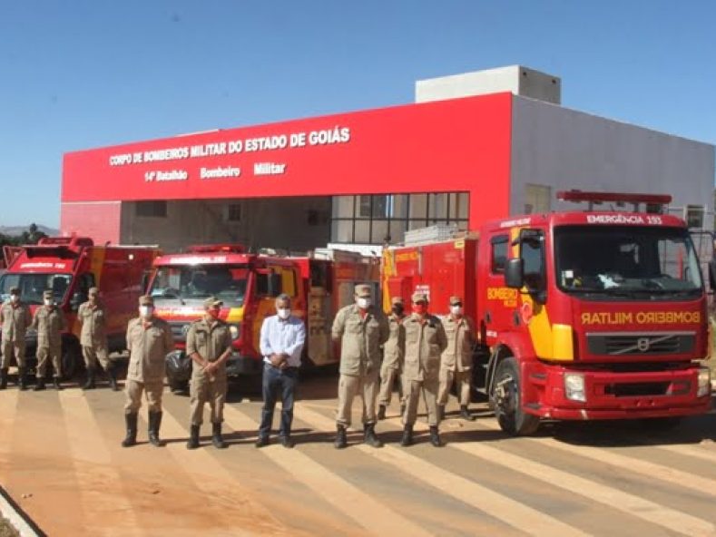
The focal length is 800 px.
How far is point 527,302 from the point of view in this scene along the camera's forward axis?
9.34 metres

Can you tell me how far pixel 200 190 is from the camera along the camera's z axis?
31334 millimetres

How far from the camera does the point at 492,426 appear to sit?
1064cm

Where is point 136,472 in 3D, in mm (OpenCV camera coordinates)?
(-2203, 2027, 7949)

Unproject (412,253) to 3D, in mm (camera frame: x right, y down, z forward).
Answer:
(938, -258, 13675)

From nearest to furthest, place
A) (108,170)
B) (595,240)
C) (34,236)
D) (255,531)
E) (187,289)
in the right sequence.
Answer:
(255,531) < (595,240) < (187,289) < (34,236) < (108,170)

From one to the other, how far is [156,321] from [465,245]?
447cm

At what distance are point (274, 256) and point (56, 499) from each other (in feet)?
27.1

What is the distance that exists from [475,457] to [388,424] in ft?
7.20

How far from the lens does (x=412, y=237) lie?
14.5 metres

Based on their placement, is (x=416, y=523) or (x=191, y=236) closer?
(x=416, y=523)

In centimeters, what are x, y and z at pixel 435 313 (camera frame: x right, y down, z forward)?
(120, 70, 1232)

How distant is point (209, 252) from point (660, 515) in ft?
29.4

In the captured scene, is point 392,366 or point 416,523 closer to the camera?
point 416,523

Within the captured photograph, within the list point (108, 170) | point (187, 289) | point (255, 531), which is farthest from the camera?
point (108, 170)

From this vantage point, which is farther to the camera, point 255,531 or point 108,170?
point 108,170

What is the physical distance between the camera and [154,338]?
9.28 meters

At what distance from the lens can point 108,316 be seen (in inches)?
619

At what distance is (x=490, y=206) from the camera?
67.9ft

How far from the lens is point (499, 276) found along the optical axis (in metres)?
10.3

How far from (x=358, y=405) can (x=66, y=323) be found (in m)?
5.70

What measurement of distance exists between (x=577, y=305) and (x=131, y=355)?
5167mm

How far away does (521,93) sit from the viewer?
987 inches
